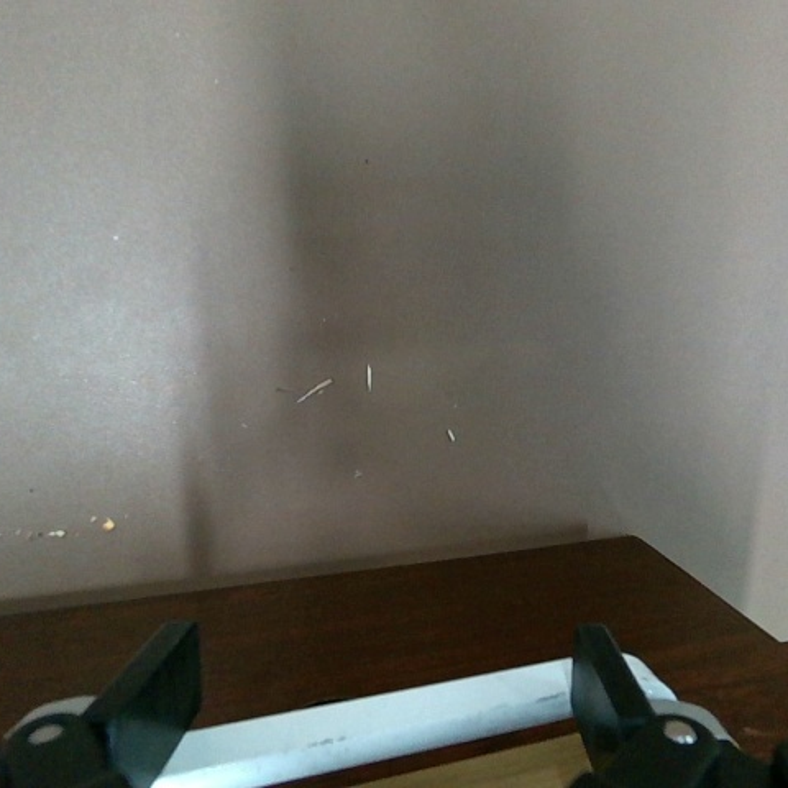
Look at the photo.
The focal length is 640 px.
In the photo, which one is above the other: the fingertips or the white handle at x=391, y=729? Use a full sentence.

In the photo, the fingertips are above the white handle at x=391, y=729.

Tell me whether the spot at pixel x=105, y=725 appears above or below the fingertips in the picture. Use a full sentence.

In the picture, the spot at pixel x=105, y=725 is below the fingertips.

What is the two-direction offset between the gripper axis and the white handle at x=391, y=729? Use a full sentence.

The gripper is lined up with the white handle at x=391, y=729 once it moves 0.2 centimetres right and 1.8 centimetres down.

